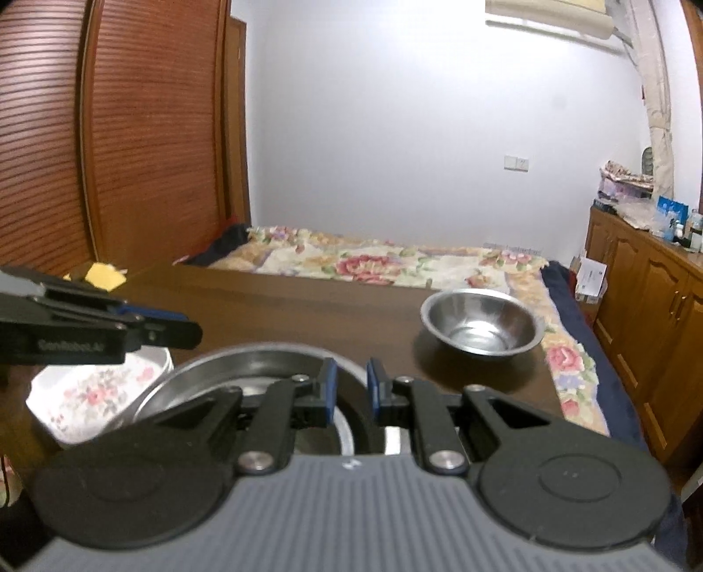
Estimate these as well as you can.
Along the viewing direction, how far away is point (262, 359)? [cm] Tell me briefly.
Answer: The range from the camera to point (262, 359) is 18.7 cm.
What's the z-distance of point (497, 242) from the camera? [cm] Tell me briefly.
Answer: The distance between the lens and point (497, 242) is 197.4 cm.
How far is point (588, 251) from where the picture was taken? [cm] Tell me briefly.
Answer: Point (588, 251) is at a depth of 170.9 cm.
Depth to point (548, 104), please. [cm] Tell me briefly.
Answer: In camera coordinates, point (548, 104) has a depth of 150.3 cm.
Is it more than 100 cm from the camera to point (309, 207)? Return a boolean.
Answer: true
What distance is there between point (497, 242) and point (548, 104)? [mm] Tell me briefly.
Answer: Point (497, 242) and point (548, 104) sit about 998 mm from each other.
